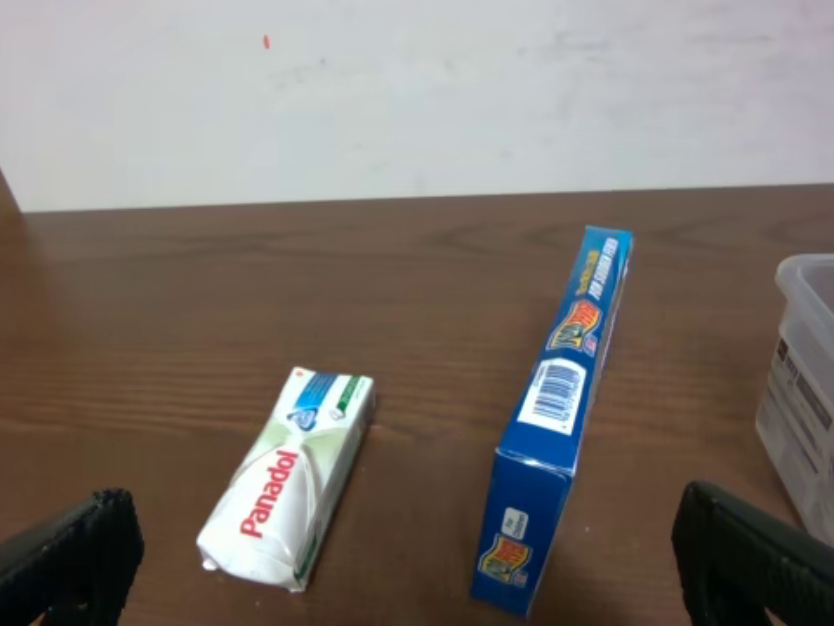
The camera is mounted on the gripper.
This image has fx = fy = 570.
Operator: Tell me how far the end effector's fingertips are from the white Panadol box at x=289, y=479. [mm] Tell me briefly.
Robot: About 192 millimeters straight-line.
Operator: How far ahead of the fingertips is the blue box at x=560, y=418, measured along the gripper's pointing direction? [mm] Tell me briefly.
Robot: Still 86 millimeters.
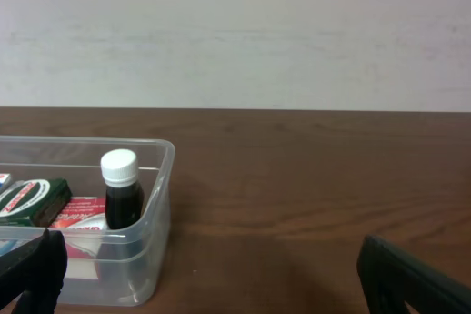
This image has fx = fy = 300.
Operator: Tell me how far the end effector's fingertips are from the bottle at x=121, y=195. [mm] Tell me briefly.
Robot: About 166 millimeters straight-line.
